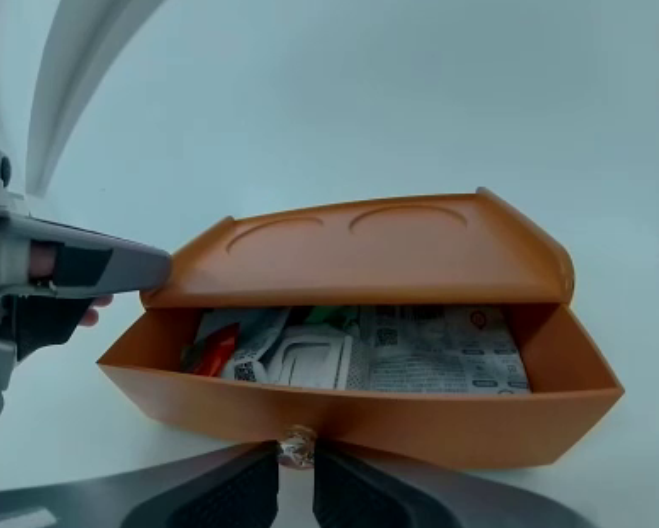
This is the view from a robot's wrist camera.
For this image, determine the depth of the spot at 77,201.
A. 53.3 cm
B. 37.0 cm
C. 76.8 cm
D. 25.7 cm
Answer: C
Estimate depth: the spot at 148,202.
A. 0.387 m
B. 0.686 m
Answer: B
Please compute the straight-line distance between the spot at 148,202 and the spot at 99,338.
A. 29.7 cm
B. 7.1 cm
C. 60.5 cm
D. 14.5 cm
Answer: C
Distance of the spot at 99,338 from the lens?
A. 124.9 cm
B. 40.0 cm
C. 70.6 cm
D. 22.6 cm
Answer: D
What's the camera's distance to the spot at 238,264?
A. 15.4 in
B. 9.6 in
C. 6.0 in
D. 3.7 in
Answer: C
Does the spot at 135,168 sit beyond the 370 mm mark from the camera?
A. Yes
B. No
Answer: A
